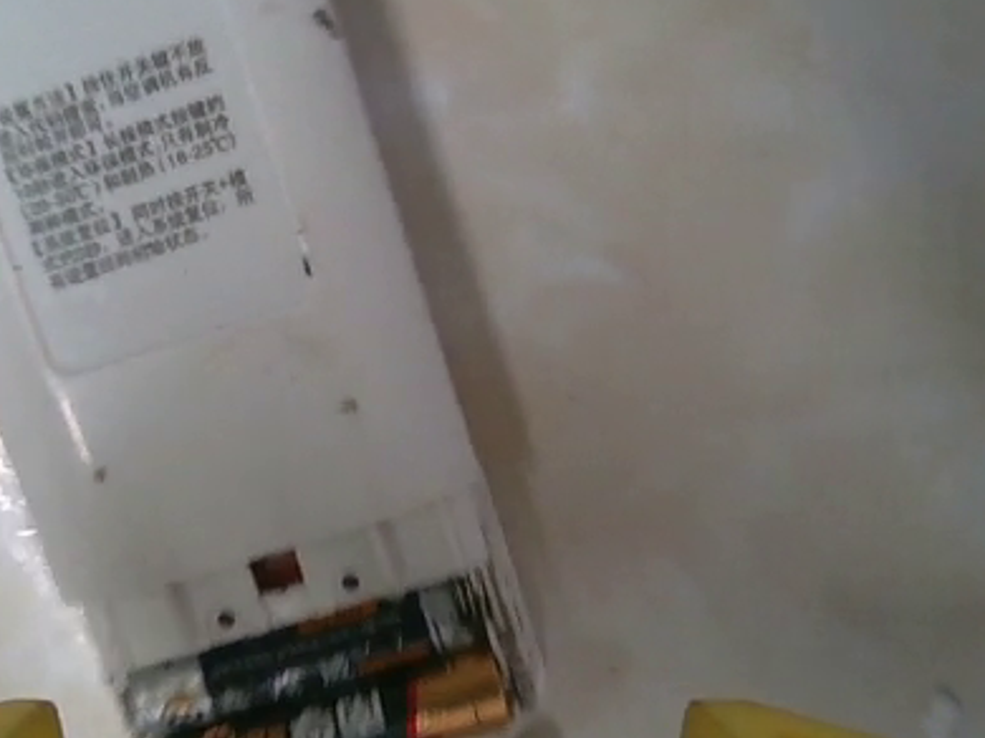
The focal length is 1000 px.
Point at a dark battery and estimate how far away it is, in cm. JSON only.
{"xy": [306, 660], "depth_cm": 12.0}
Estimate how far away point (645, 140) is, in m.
0.12
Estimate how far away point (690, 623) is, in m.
0.13
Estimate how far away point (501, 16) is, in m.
0.12
